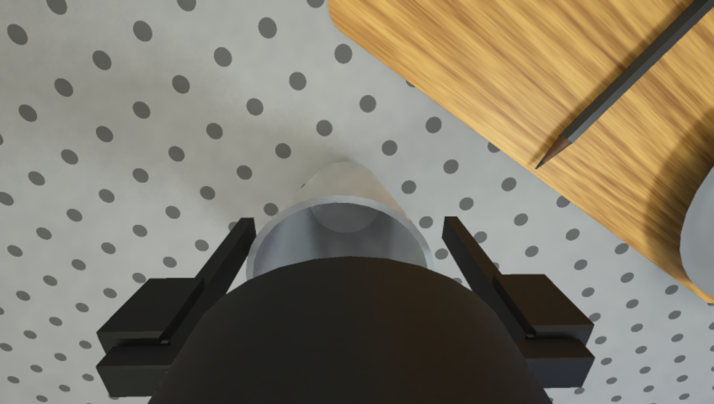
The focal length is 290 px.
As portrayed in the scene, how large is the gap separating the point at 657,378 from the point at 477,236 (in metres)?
0.268

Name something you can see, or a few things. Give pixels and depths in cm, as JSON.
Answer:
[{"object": "pencil", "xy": [630, 76], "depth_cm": 17.0}, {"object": "cup", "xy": [338, 224], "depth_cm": 21.3}]

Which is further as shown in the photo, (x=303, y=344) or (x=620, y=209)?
(x=620, y=209)

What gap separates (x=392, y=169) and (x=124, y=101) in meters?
0.177

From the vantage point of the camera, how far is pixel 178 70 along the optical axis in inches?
6.88

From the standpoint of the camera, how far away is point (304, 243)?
18.3 cm

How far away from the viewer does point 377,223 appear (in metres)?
0.204

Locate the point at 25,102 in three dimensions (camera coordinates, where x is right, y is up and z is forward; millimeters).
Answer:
(-207, 62, 181)

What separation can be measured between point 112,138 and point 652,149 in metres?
0.363

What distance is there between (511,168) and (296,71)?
0.518ft

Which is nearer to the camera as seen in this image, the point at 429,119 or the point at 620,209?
the point at 429,119

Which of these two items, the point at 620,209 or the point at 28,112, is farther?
the point at 620,209

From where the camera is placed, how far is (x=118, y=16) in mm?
163

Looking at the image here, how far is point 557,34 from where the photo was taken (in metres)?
0.170

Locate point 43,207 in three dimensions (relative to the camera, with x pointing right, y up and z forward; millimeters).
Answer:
(-227, -4, 209)

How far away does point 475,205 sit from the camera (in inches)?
8.40

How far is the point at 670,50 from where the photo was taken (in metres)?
0.174

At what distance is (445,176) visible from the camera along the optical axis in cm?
20.4
